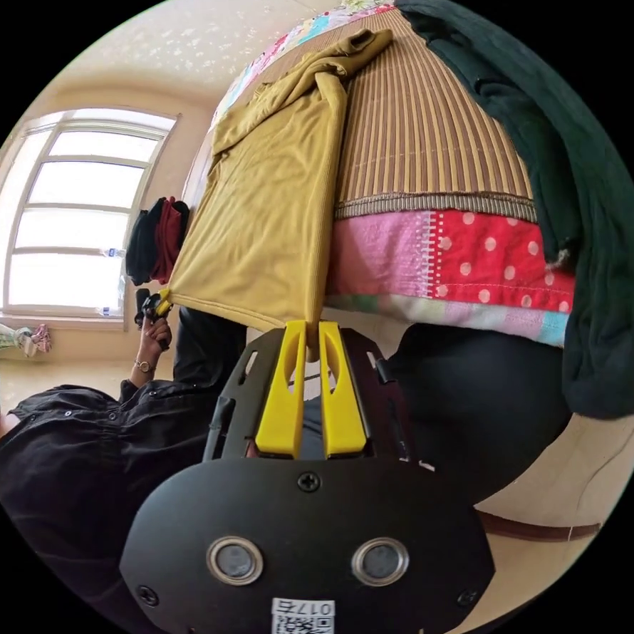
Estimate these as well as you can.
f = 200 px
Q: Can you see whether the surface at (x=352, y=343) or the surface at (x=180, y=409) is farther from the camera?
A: surface at (x=180, y=409)
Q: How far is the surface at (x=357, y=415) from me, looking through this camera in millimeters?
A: 66
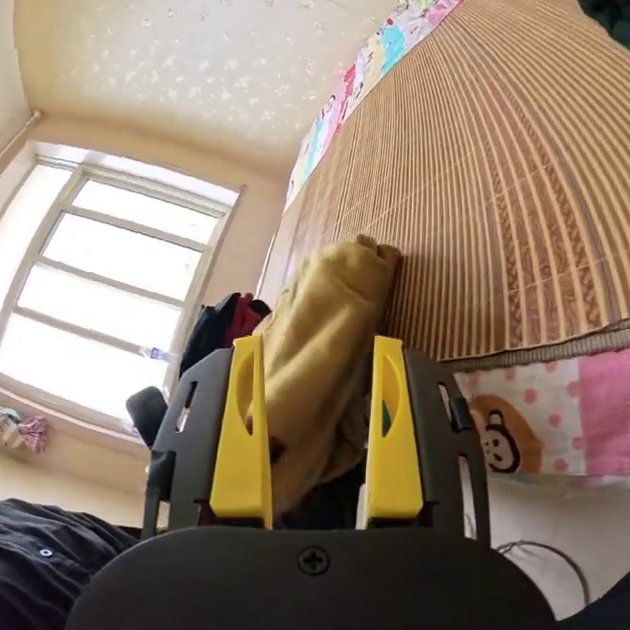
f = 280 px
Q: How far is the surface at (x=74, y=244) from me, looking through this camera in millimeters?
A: 1555
